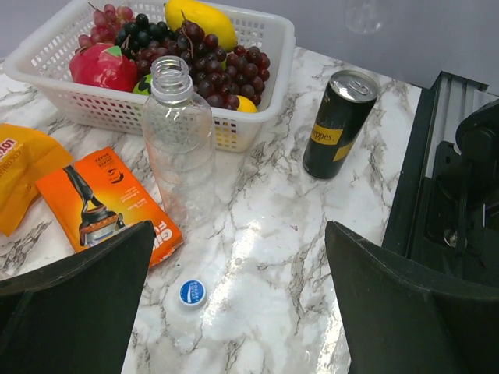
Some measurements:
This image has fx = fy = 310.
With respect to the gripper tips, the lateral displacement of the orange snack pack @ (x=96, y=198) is 182 millimeters left.
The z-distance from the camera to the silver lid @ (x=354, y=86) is 333 millimeters.
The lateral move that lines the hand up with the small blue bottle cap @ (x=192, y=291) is 55 millimeters left.
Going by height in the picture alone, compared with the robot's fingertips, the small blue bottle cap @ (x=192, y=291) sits lower.
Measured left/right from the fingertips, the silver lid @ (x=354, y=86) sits 119 millimeters right.
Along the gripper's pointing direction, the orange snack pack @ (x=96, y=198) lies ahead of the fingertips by 148 millimeters.
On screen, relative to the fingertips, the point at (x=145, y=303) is lower.
